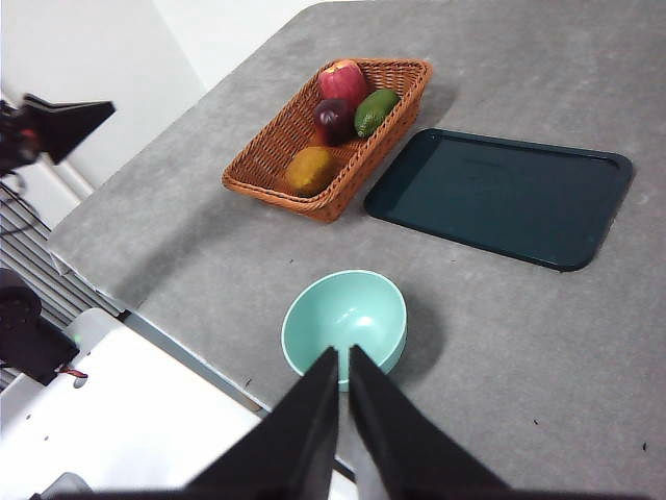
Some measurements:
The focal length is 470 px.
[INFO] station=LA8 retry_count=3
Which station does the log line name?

The log line names station LA8.

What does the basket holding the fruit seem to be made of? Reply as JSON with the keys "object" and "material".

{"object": "basket", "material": "wicker"}

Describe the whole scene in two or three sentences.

A grey tabletop holds a brown basket with several fruit-like items in it, a flat dark tray and an empty mint-green bowl. Dark gripper fingers reach in from the bottom edge. White and black equipment can be seen off the table on the left.

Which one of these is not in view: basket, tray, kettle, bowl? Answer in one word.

Kettle

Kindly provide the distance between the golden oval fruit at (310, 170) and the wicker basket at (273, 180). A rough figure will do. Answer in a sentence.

My estimate is 10 cm.

